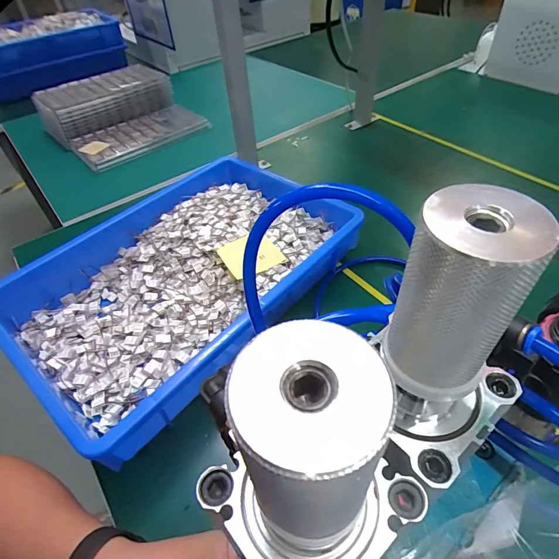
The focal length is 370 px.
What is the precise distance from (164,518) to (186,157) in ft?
2.506

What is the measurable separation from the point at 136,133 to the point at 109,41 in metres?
0.500

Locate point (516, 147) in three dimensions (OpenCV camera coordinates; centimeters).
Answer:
(61.8, -34.3, 97.1)

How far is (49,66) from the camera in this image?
41.27 inches

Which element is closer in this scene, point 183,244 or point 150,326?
point 150,326

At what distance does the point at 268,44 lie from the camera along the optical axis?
4.588ft

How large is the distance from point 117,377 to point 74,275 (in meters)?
0.190

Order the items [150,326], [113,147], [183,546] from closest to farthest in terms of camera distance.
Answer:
[183,546] < [150,326] < [113,147]

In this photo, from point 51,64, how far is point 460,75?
119.1 centimetres

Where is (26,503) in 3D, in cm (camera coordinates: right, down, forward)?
(-21.5, 19.1, 31.7)

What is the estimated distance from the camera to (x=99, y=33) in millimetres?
1105

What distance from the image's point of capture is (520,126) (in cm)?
94.1

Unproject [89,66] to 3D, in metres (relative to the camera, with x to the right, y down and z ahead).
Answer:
(-0.542, -0.607, 1.060)

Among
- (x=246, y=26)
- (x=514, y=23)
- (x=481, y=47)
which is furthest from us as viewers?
(x=246, y=26)

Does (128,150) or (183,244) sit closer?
(183,244)

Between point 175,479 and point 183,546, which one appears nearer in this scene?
point 183,546

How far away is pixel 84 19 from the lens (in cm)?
111.2

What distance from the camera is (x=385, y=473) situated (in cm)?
11.6

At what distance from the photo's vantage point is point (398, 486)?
0.375 ft

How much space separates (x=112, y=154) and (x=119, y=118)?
11.9 centimetres

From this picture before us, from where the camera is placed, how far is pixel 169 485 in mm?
372

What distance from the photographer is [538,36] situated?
0.933 metres

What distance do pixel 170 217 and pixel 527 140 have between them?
92.3cm
